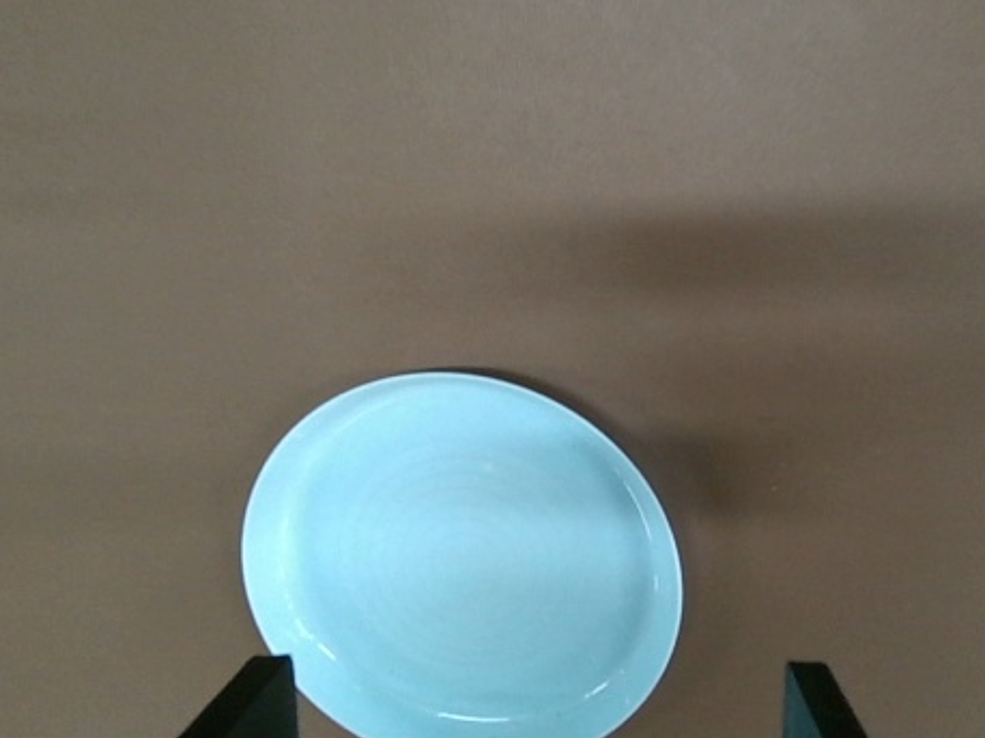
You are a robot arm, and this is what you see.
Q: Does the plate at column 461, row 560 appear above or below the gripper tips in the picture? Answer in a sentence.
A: The plate at column 461, row 560 appears above the gripper tips in the picture.
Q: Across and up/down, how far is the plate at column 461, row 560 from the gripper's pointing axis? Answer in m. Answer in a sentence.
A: To center the plate at column 461, row 560 on the tool axis, the gripper moves 0.048 m left and 0.039 m down.
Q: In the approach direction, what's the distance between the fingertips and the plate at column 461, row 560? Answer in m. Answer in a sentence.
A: The gripper's remaining advance to be level with the plate at column 461, row 560 is 0.188 m.
